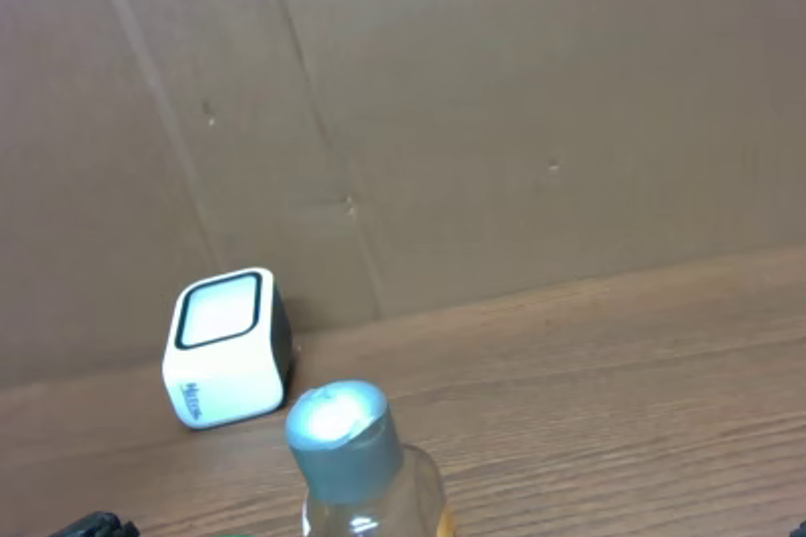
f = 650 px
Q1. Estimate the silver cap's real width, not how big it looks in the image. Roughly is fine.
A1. About 3 centimetres, judging by the image.

